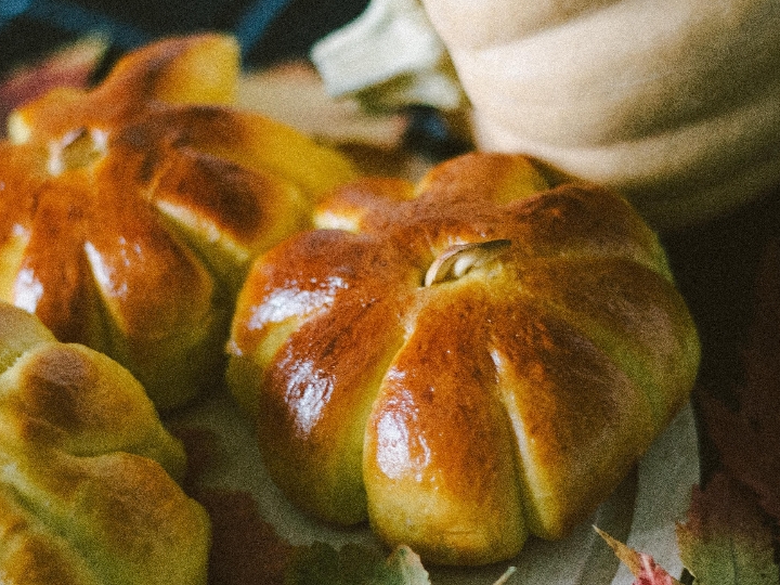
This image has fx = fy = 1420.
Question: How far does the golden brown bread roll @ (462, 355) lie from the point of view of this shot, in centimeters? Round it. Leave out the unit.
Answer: 24

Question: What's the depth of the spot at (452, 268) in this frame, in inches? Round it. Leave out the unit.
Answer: 10

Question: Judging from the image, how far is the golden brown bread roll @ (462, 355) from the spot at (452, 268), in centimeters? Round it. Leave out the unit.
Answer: 2

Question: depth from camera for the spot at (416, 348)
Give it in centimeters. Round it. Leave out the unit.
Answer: 24

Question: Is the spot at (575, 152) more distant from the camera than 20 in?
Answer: no

